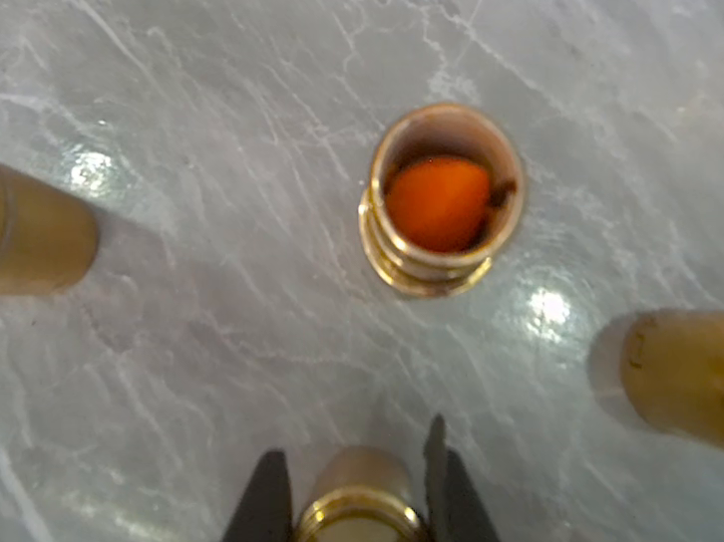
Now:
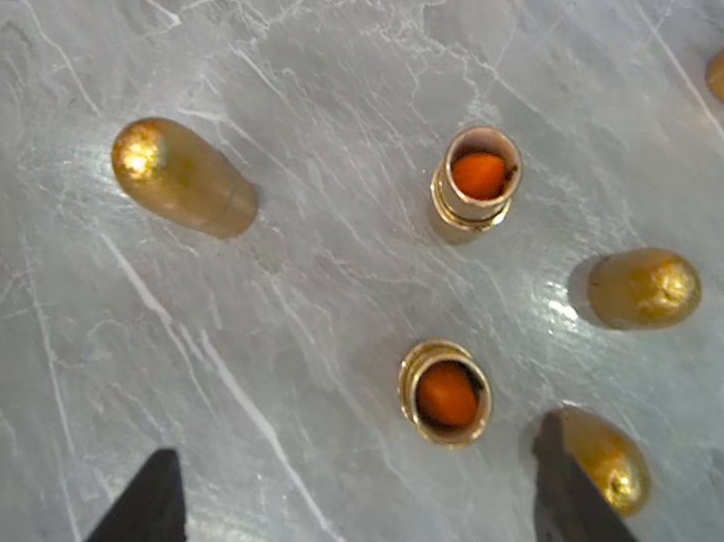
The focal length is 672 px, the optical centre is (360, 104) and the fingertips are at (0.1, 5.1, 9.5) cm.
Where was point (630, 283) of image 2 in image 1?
[712, 379]
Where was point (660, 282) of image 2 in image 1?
out of view
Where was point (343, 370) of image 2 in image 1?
[227, 510]
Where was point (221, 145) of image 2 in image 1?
[39, 146]
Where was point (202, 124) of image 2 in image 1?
[16, 114]
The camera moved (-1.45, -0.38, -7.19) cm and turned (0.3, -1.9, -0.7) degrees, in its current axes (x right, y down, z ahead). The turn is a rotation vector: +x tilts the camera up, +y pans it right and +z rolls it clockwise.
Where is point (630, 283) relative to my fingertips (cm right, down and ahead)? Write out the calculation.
Same point in image 1: (712, 379)
Lens distortion: small
Corrected for the turn = (712, 379) rotated by (-0.3, 1.9, 0.7) degrees = (738, 393)
Disparity in y = 393 − 283 = 110 px
Pixels from centre = 393 − 104 = 289 px
Depth = (focal length × move down − pixels from centre × move ahead) / disparity = (672 × (-0.38) − 289 × (-7.19)) / 110 = (-255.36 − (-2077.91)) / 110 = 1822.55 / 110 = 16.6 cm
Right of the camera ≈ 6.7 cm
Down from the camera ≈ 4.1 cm
Offset = (right, down, depth) − fingertips = (6.7, 4.1, 16.6) − (0.1, 5.1, 9.5) = (6.6, -1.0, 7.1) cm
Would the fingertips close on that exact spot? no
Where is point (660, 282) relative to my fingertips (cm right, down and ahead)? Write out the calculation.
Same point in image 1: out of view, so can't triangulate
Estimated depth ≈ 15.3 cm
Right of the camera ≈ 6.9 cm
Down from the camera ≈ 3.8 cm
Offset = (right, down, depth) − fingertips = (6.9, 3.8, 15.3) − (0.1, 5.1, 9.5) = (6.8, -1.3, 5.8) cm
Would the fingertips close on that exact spot? no
